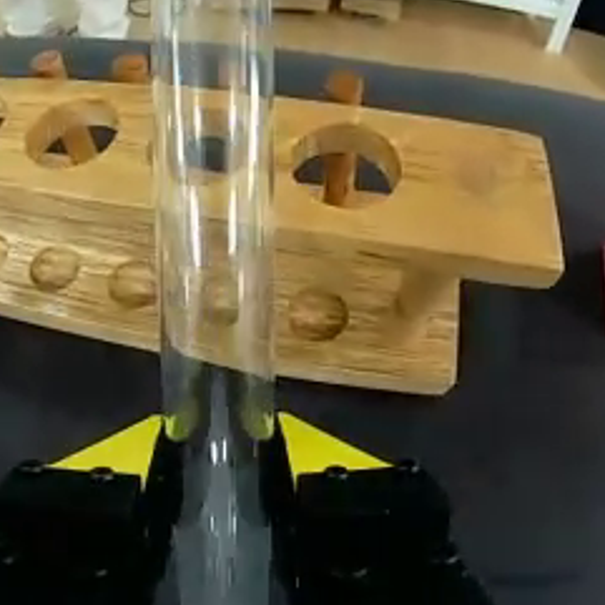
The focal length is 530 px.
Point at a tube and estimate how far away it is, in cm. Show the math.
Location: (209, 33)
Endpoints: (159, 240), (272, 240)
Apparent size = 272 - 159 = 113 px
Physical size ~ 1.9 cm
Depth = focal length * physical size / apparent size = 530 * 1.9 / 113 = 8.9 cm
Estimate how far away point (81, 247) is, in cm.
17.7
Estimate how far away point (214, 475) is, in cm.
9.1
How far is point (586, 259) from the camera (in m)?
0.177
